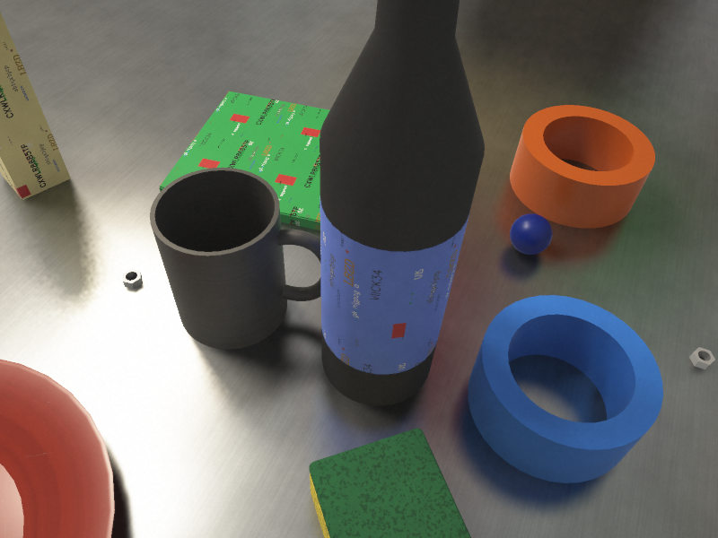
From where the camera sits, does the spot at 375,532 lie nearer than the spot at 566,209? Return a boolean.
true
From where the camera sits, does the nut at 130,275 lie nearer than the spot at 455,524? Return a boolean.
false
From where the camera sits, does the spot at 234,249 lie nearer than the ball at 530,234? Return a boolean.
true
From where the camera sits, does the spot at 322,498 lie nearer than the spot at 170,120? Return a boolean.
true
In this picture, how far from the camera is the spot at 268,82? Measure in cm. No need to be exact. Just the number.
63
